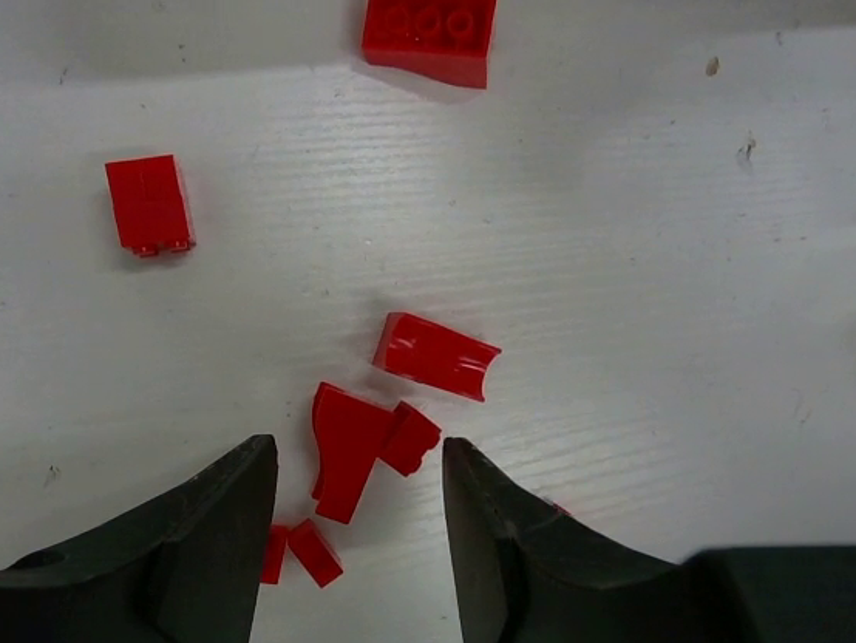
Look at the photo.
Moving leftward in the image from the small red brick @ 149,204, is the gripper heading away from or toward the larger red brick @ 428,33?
away from
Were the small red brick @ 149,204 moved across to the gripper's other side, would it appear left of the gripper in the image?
no
